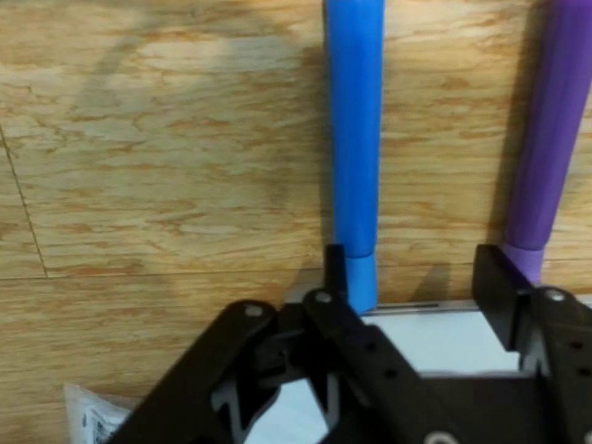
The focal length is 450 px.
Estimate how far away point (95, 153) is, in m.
0.17
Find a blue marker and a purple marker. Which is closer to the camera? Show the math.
Blue marker: at (342, 42), depth ≈ 13.9 cm
Purple marker: at (537, 210), depth ≈ 16.7 cm
Comparison: 13.9 < 16.7
Closer: blue marker
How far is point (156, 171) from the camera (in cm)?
17.1
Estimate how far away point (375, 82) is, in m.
0.15
